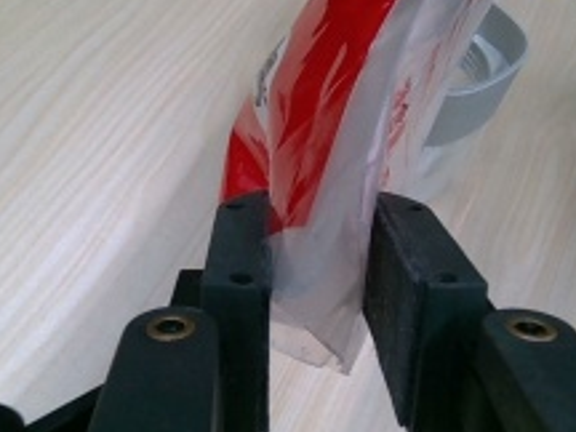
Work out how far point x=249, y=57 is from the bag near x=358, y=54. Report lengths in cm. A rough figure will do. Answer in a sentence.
It's about 31 cm.
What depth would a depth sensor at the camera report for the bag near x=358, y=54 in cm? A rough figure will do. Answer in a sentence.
The depth is 10 cm.
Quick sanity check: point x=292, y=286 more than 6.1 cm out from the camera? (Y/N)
Y
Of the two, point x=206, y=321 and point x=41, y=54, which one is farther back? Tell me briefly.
Farther: point x=41, y=54
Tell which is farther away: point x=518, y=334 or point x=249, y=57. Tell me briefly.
Probably point x=249, y=57.
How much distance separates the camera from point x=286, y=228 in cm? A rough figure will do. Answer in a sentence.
Its depth is about 10 cm.
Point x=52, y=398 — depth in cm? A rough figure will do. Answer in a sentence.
Its depth is about 26 cm.
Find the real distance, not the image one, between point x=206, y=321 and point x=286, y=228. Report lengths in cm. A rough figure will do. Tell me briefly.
About 3 cm.
